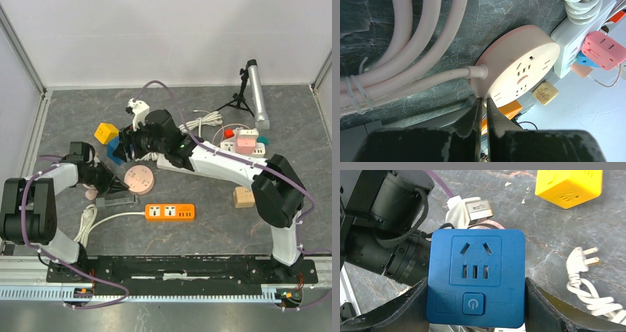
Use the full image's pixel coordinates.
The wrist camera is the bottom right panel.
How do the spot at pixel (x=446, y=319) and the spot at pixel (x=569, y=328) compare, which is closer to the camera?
The spot at pixel (x=569, y=328).

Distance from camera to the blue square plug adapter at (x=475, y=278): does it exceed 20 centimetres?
No.

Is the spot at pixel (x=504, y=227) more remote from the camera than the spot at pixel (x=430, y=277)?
Yes.

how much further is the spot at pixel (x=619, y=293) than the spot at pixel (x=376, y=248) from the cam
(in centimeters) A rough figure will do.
6 centimetres.

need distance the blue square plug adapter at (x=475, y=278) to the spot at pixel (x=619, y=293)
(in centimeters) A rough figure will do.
23 centimetres.

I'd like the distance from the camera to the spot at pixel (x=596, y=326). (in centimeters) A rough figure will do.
7 centimetres.

